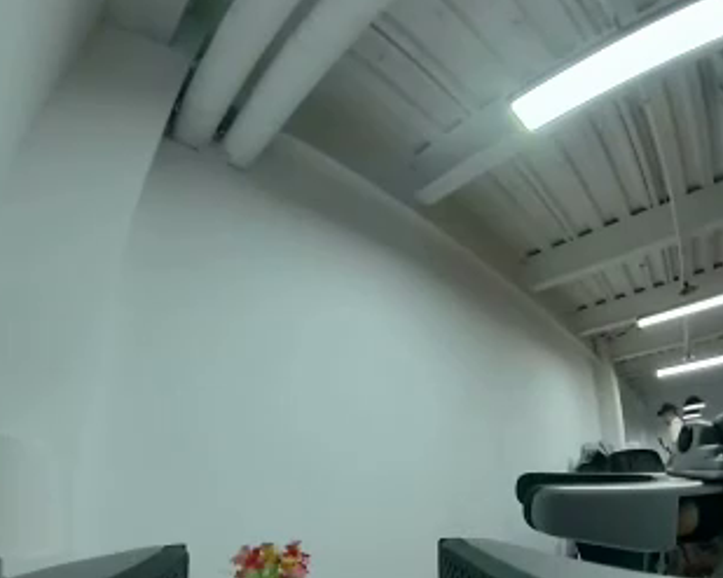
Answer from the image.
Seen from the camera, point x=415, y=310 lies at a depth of 2.05 m.
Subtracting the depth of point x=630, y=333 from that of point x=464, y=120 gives -2.15 m.
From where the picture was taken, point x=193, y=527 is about 0.86 m away.
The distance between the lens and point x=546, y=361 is 3.18 m.
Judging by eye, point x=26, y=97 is 0.68 m from the camera.
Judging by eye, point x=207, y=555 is 0.85 m from the camera.
